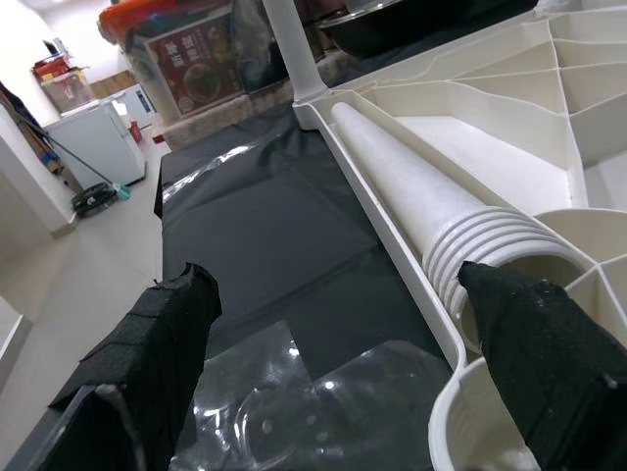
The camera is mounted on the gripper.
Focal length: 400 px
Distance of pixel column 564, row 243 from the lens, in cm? ~13 cm
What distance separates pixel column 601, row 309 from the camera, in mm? ~119 mm
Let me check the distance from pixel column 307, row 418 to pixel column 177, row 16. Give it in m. ~1.03 m
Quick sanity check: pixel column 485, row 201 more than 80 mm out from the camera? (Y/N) Y
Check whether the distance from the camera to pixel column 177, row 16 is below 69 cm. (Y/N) N
